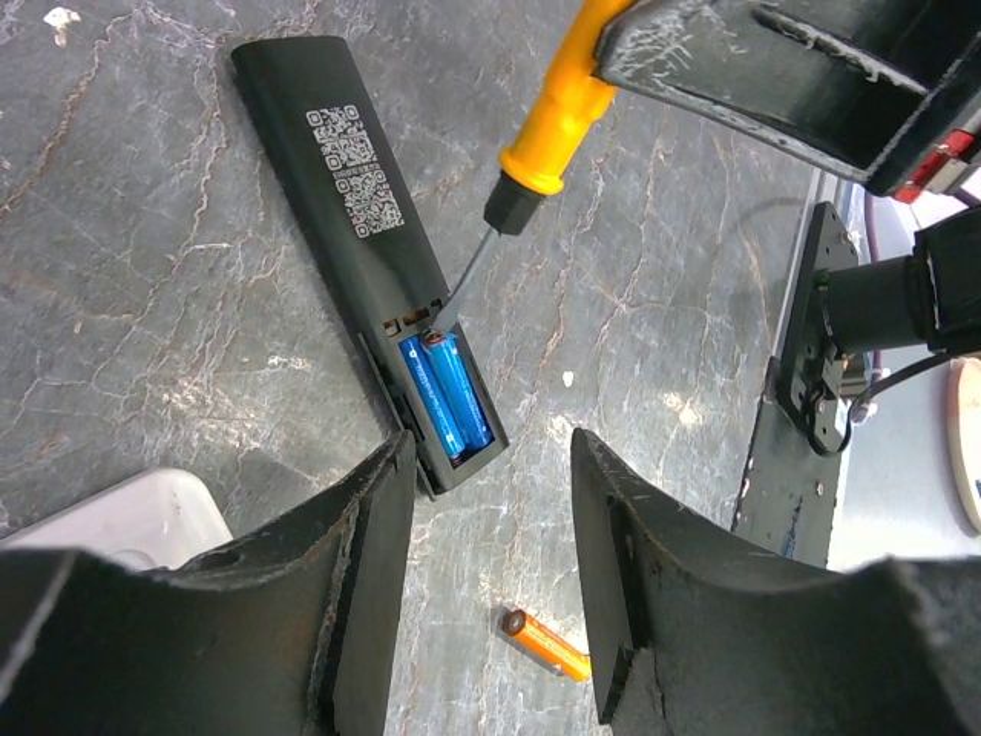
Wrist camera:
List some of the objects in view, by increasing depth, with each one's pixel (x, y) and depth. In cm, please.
1. white plastic tray: [166, 519], 13.6 cm
2. blue battery: [442, 353], 19.9 cm
3. blue battery: [439, 410], 19.9 cm
4. orange battery: [518, 624], 21.7 cm

